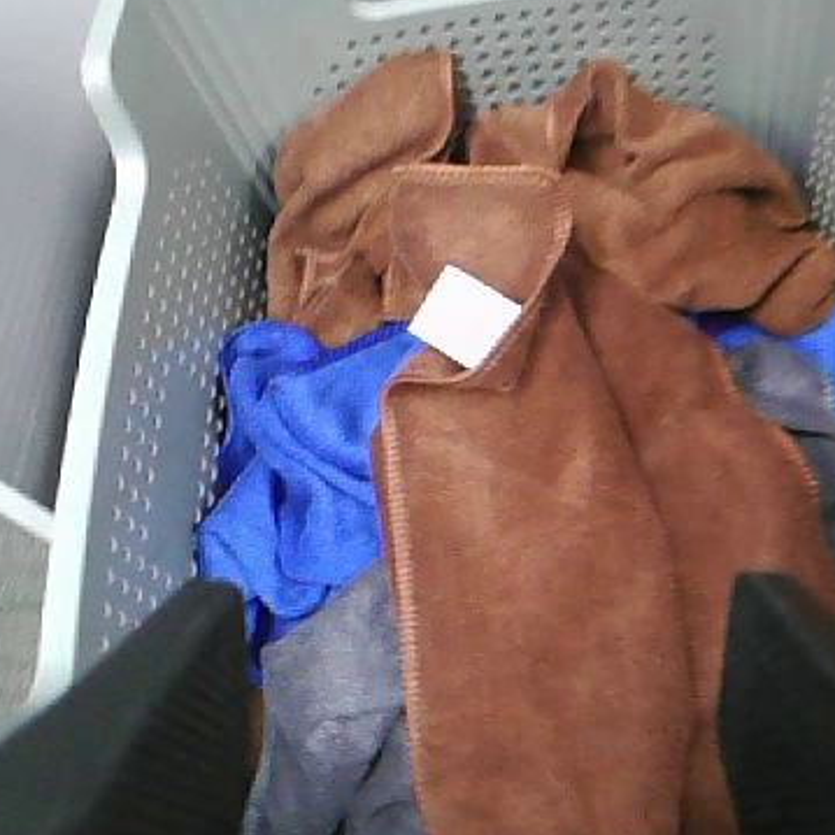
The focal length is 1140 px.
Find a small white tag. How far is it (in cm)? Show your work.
Pixel: (466, 310)
Endpoints: (442, 352), (486, 284)
Span in the image = √((486 − 442)² + (352 − 284)²) = 81 px
True span ≈ 2.7 cm
Depth = focal length × true span / span in the image = 1140 × 2.7 / 81 = 38.0 cm
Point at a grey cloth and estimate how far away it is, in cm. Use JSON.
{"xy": [333, 757], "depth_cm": 37.5}
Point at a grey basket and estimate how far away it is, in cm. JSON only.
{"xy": [161, 156], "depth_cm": 41.6}
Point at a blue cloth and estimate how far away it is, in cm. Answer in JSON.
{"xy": [298, 470], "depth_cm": 42.1}
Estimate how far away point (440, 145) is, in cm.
47.1
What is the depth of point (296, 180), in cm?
47.6
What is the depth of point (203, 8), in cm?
43.4
